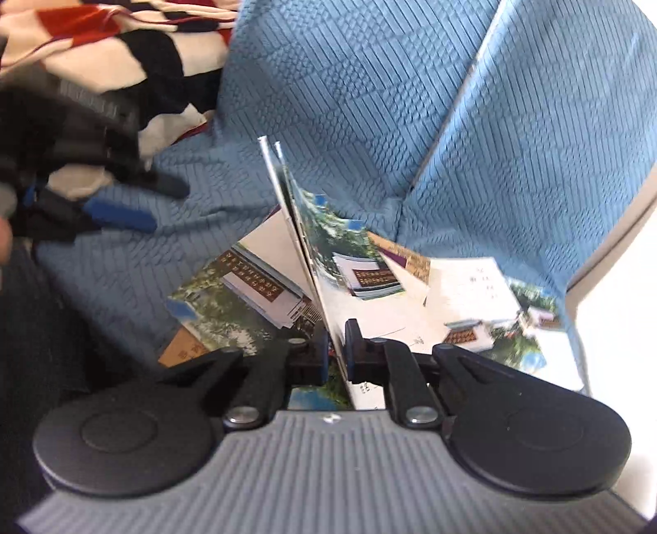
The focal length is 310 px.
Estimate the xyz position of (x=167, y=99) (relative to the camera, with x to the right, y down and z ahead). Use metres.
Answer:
(-0.241, -0.238, 0.352)

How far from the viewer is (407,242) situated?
17.49 inches

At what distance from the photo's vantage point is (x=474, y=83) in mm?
302

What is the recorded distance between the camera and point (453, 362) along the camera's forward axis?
80mm

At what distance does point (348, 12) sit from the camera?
0.983 feet

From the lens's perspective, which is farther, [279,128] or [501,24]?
[279,128]

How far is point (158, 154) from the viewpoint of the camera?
0.367 metres

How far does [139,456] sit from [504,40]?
457mm

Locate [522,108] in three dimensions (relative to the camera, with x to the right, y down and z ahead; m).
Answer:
(0.259, -0.211, 0.321)

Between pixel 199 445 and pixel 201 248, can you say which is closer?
pixel 199 445

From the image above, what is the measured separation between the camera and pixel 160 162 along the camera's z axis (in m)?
0.365

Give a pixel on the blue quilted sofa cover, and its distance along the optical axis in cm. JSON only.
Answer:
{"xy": [349, 82], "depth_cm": 36.1}

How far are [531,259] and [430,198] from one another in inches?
8.51

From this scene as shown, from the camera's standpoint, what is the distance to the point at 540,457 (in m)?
0.040

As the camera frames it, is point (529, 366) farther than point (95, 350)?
Yes

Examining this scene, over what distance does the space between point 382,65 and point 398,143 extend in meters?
0.108

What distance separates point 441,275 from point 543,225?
0.666 feet

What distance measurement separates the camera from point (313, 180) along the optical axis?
425 mm
